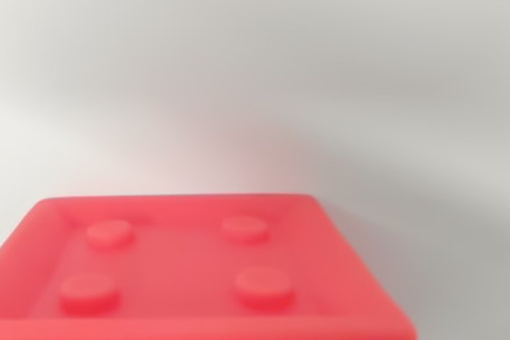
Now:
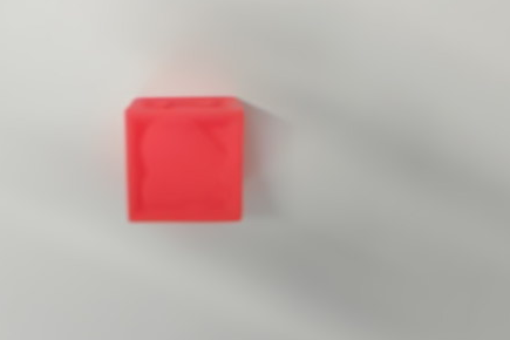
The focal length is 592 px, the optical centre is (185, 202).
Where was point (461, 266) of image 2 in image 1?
out of view
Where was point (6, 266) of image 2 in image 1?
out of view
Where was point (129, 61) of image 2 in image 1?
[17, 101]
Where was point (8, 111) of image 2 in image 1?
out of view
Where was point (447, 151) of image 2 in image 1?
out of view
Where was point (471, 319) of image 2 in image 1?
out of view
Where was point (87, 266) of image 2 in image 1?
out of view
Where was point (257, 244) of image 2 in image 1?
out of view
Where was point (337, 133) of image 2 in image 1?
out of view
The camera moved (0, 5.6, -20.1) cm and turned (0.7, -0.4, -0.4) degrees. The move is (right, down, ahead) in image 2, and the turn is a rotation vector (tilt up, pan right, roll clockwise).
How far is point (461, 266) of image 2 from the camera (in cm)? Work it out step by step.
Same point in image 1: out of view, so can't triangulate
Estimated depth: about 33.9 cm
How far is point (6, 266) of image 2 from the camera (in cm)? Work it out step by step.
Same point in image 1: out of view, so can't triangulate
Estimated depth: about 34.1 cm
